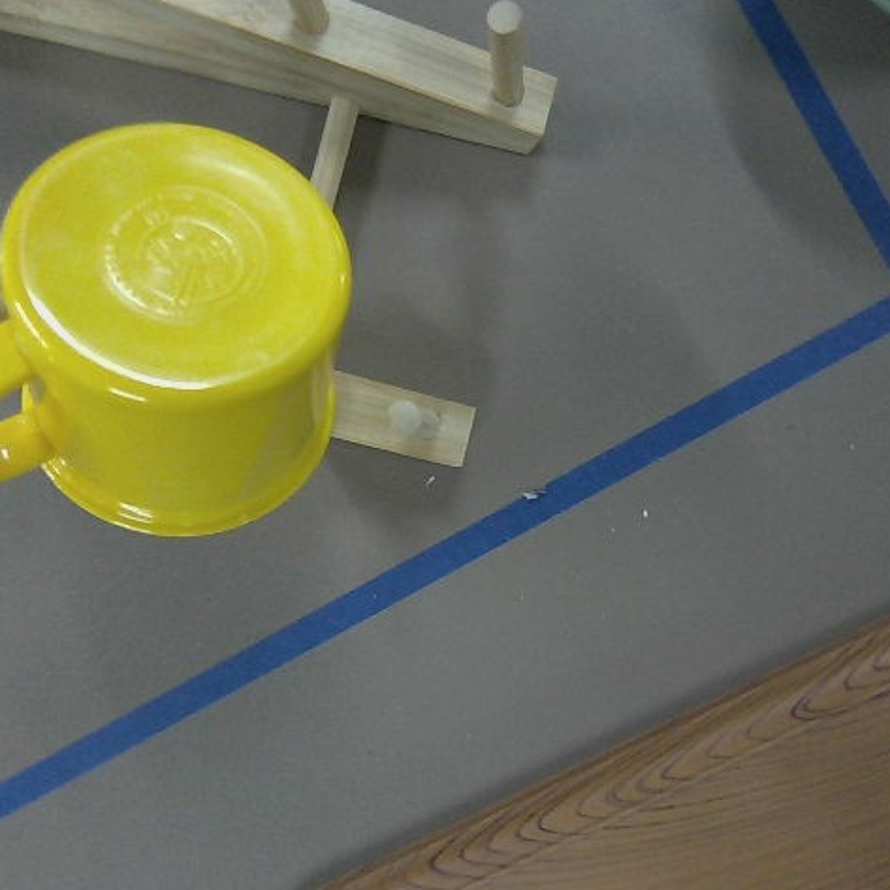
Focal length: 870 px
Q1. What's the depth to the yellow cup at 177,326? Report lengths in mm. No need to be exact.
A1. around 165 mm

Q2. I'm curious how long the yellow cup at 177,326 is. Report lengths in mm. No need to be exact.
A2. around 93 mm

